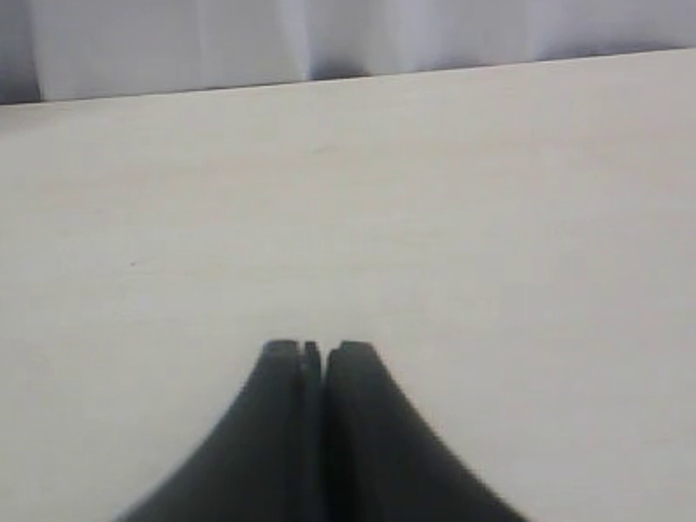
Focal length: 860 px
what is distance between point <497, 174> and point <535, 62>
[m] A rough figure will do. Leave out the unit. 0.19
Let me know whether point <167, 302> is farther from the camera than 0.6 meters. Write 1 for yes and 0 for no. 0
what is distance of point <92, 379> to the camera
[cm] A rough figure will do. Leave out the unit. 43
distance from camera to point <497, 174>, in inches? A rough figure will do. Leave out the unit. 22
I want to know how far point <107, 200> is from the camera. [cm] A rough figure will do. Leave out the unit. 57
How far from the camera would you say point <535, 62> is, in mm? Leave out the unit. 706
